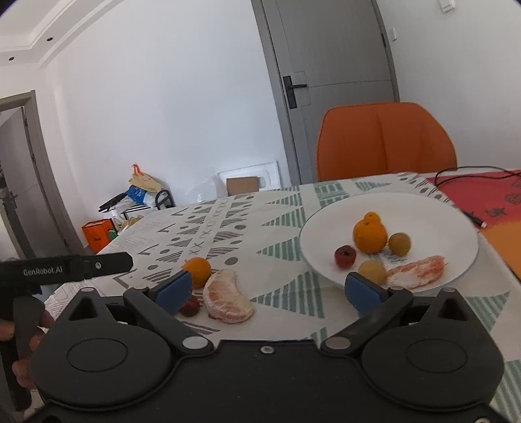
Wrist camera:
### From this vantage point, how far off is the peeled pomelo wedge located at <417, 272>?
18.5 cm

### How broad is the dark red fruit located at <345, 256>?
2.4 cm

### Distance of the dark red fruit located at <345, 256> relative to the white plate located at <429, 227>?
12.5 cm

